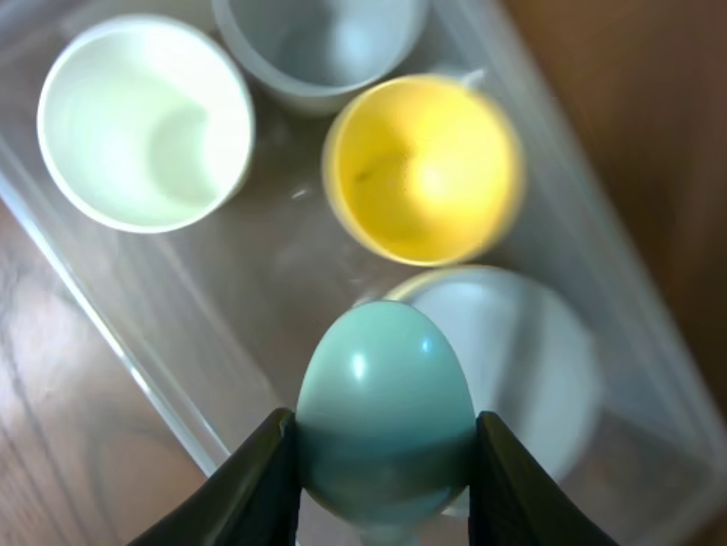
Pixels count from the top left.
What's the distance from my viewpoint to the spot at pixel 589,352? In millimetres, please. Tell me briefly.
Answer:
It's roughly 227 millimetres from the lens.
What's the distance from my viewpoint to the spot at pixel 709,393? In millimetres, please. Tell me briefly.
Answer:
It's roughly 314 millimetres from the lens.
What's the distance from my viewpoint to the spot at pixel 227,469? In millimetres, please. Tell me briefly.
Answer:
It's roughly 73 millimetres from the lens.
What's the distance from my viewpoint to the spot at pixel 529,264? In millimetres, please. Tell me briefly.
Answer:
It's roughly 293 millimetres from the lens.
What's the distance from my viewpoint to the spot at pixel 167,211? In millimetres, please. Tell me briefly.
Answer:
It's roughly 196 millimetres from the lens.
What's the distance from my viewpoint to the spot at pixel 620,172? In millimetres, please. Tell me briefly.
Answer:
It's roughly 295 millimetres from the lens.
